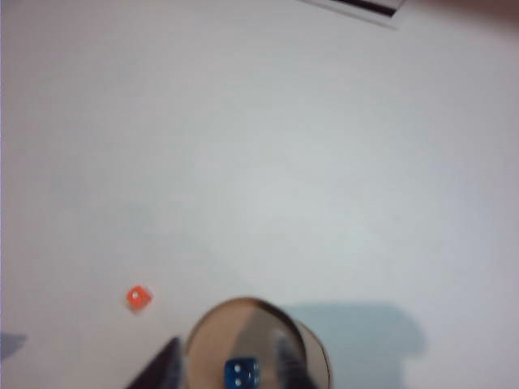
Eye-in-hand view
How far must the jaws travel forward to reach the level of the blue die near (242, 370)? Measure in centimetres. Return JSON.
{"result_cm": 2.7}
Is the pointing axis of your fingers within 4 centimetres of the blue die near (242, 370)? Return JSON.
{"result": false}
